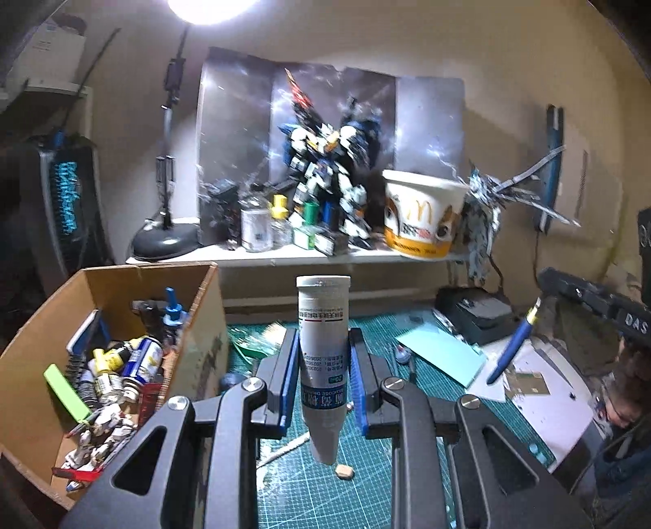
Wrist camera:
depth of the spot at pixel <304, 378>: 10.8 cm
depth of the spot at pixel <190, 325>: 20.4 cm
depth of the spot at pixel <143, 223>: 47.1 cm
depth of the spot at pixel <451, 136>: 44.0 cm
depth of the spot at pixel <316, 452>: 11.2 cm
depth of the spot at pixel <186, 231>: 41.2 cm
